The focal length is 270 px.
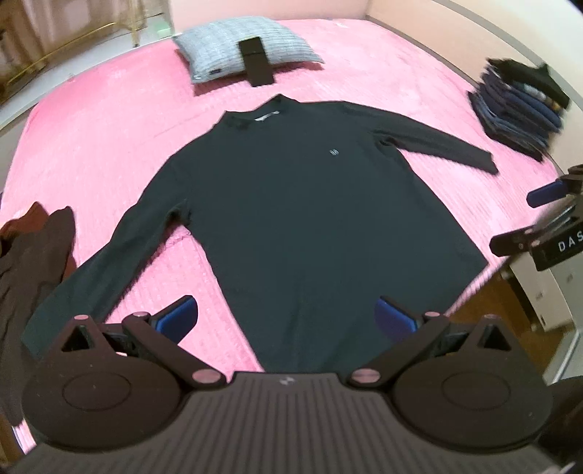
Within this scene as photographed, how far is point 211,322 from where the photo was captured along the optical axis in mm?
402

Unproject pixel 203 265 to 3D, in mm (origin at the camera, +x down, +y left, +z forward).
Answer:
(44, 147, 447)

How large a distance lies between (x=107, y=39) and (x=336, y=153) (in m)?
1.70

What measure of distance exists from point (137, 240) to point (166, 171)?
0.572 feet

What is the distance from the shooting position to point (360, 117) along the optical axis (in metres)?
0.64

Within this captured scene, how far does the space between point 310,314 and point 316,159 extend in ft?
1.06

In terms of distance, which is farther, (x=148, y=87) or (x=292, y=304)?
(x=148, y=87)

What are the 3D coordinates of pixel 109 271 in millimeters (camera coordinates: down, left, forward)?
(55, 317, 402)

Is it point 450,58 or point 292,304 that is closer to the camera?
point 292,304

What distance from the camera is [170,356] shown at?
0.07 m

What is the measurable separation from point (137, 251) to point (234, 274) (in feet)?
0.60

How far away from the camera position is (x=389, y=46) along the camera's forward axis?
0.96 meters

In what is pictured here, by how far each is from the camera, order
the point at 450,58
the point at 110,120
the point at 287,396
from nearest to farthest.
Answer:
the point at 287,396 < the point at 110,120 < the point at 450,58

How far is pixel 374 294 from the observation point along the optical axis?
0.43 meters

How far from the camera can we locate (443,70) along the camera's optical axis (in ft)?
2.98

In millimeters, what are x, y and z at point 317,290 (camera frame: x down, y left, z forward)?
(80, -44, 432)

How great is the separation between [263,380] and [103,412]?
1.62 inches

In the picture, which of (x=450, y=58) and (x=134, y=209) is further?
(x=450, y=58)

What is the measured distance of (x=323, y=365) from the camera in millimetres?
370

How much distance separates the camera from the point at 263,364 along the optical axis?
0.37 m

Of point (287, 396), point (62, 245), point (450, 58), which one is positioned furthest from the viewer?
point (450, 58)

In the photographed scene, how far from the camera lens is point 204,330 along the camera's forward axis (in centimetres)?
39.4

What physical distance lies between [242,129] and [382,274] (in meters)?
0.44
